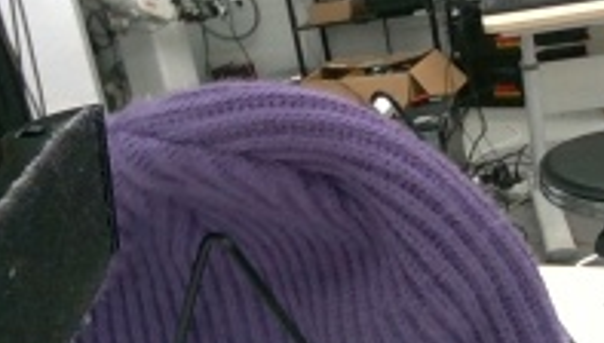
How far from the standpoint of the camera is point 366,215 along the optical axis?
188 millimetres

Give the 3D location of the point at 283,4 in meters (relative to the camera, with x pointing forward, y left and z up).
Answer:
(3.465, 0.096, 0.884)

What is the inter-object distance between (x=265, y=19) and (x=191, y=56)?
0.498 metres

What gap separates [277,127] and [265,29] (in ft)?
11.392

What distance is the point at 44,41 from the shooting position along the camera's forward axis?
2312mm

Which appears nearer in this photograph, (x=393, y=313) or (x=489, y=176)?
(x=393, y=313)

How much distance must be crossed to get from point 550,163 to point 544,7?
434 mm

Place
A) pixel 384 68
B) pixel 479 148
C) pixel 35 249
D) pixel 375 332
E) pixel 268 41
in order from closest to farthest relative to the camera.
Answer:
pixel 35 249 → pixel 375 332 → pixel 479 148 → pixel 384 68 → pixel 268 41

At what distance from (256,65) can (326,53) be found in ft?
1.343

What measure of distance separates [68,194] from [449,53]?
3.002 m

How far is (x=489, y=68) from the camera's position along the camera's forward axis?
9.318 feet

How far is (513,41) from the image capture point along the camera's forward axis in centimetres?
275.4

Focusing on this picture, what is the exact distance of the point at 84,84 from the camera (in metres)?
2.470

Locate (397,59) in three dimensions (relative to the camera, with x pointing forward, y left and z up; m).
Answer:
(2.976, -0.430, 0.507)

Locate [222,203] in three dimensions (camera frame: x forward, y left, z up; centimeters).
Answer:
(19.3, 2.3, -0.9)

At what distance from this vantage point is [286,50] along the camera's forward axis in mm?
3562

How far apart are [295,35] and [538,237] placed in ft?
5.973

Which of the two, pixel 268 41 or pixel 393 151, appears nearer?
pixel 393 151

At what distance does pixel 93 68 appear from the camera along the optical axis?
250.6cm

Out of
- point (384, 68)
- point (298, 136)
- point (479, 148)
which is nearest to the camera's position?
point (298, 136)

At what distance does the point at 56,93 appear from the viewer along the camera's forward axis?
2374 millimetres

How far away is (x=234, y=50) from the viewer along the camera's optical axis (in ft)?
11.696

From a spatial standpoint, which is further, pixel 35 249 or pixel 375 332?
pixel 375 332
